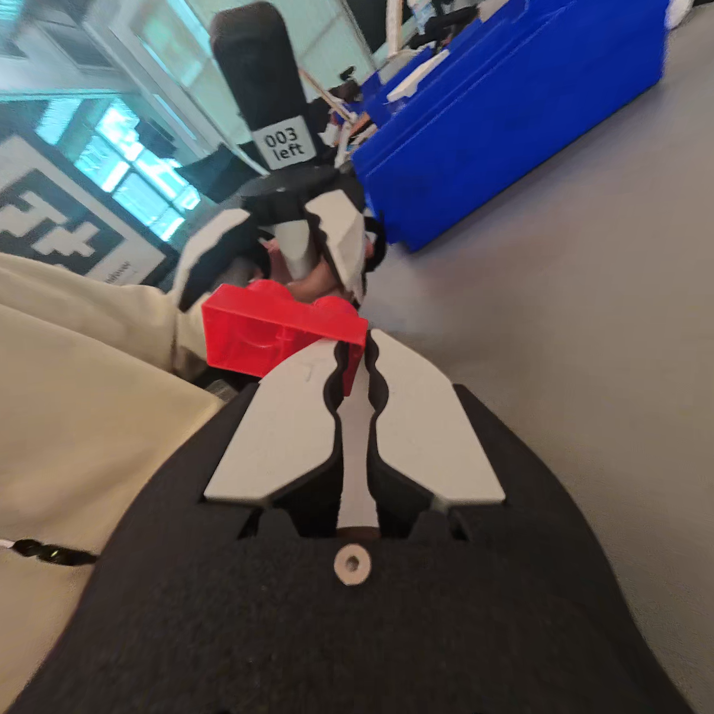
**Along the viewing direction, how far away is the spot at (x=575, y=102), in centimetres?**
About 27.7 centimetres.

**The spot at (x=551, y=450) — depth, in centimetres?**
About 14.6 centimetres.

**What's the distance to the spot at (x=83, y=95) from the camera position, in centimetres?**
About 299.3 centimetres.

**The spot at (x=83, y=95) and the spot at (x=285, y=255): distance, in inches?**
About 181.3 inches.

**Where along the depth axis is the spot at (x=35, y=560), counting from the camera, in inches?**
About 9.5 inches.

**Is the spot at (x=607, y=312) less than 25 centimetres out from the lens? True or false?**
True.

